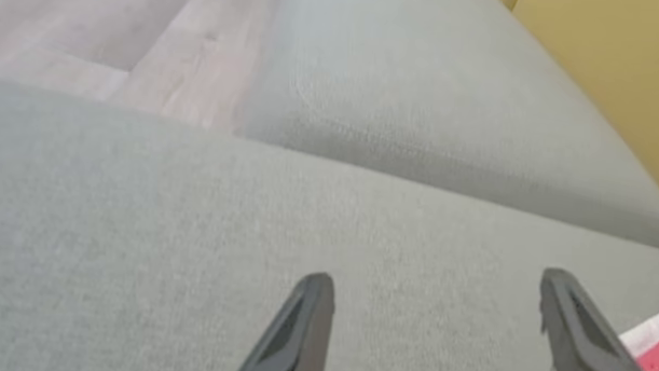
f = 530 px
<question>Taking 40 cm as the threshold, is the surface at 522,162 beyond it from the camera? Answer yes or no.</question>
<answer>yes</answer>
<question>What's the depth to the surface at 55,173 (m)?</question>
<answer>approx. 0.315 m</answer>
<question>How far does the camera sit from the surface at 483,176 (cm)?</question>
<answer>approx. 57.3 cm</answer>
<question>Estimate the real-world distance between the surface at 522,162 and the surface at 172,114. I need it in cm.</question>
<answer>approx. 74.7 cm</answer>
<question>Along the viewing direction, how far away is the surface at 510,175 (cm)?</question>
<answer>approx. 57.8 cm</answer>
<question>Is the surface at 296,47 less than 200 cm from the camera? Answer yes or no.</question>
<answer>yes</answer>
